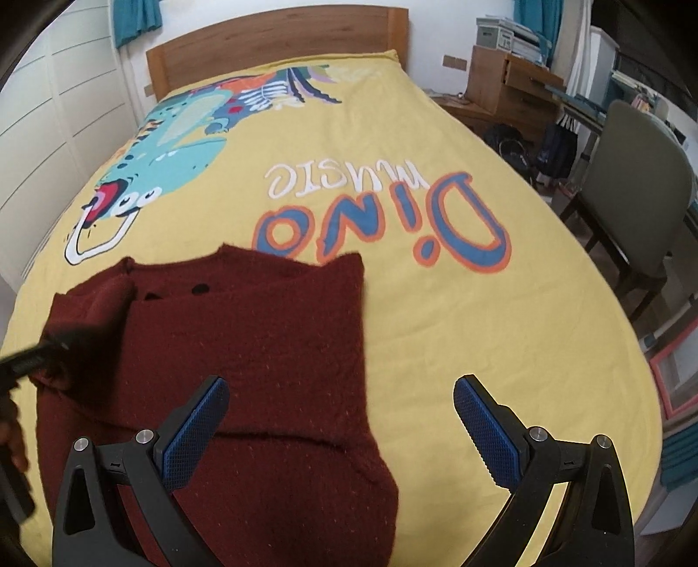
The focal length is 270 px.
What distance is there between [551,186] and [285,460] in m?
2.10

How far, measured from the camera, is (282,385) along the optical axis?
215mm

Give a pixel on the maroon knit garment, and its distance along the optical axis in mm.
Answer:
[244,349], 236 mm

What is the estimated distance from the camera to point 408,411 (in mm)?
214

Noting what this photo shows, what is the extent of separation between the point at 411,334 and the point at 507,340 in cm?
11.0

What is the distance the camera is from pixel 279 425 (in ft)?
0.64

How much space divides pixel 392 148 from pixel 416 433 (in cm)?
52.9

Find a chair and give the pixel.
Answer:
(632,209)

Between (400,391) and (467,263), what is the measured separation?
7.08 inches

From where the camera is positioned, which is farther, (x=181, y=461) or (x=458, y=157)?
(x=458, y=157)

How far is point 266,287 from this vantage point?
26.8cm

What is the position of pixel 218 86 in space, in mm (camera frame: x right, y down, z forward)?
(-617, -1046, 918)

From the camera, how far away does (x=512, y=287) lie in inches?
11.25

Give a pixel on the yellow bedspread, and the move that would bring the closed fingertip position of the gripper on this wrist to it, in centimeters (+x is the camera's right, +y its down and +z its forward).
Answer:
(436, 305), offset (9.7, -2.9, 14.3)

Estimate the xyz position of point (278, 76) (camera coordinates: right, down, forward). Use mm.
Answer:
(-303, -1041, 920)

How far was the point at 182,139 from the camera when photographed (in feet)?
2.11

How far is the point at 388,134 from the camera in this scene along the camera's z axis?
0.56 meters

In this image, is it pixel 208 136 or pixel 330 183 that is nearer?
pixel 330 183

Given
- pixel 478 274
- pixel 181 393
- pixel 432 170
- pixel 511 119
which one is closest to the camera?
pixel 181 393

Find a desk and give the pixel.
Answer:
(583,109)

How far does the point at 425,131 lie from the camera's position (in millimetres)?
586
